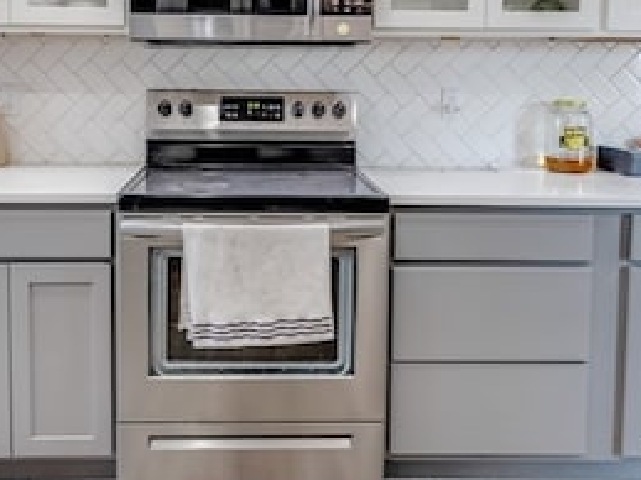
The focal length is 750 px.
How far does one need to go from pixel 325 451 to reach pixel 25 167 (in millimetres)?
1445

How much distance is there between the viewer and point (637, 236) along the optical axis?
2.34 m

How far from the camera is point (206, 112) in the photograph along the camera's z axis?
8.69 ft

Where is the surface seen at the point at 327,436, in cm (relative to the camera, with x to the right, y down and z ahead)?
(1, 56, 231)

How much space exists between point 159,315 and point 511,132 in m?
1.52

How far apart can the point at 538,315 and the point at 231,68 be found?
1.34 meters

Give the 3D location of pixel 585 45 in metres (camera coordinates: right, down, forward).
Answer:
(0.99, -0.74, 2.84)

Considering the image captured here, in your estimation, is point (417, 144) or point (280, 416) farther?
point (417, 144)

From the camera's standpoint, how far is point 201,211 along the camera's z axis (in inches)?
83.5

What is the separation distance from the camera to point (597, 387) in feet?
7.94

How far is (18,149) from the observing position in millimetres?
2718

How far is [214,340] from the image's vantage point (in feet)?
7.05

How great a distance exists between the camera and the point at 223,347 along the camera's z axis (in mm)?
2183

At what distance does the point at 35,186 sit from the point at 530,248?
4.92ft

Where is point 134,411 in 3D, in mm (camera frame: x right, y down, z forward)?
(-545, 484, 2233)

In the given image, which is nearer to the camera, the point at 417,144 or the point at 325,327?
the point at 325,327

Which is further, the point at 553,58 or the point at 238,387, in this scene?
the point at 553,58

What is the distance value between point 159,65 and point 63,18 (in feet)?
1.40

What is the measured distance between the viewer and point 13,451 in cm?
229

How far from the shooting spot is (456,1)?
8.18ft

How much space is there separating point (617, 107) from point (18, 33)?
7.32 ft
